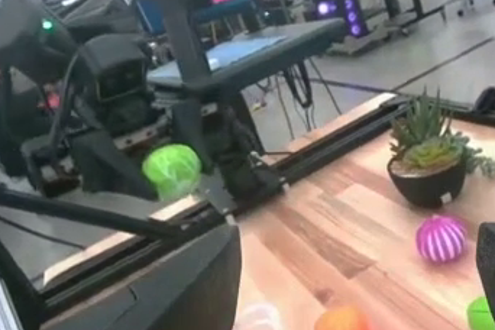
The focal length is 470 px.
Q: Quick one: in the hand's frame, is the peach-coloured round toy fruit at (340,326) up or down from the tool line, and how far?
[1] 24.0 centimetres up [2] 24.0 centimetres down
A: 2
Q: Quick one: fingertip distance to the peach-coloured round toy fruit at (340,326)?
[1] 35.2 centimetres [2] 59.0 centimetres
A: 1
